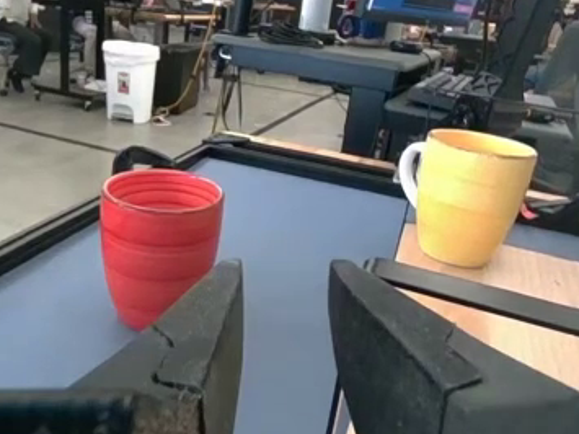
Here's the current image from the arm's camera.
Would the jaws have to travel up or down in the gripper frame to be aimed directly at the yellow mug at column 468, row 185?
down

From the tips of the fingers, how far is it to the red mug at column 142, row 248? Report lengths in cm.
26.2 centimeters

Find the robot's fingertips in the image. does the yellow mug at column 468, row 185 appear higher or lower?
higher

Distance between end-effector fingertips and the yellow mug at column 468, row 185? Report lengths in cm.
35.9 centimeters

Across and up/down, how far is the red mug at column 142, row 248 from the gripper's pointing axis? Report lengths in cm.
left by 7.7 centimeters, then down by 10.5 centimeters

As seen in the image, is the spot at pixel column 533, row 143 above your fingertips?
yes

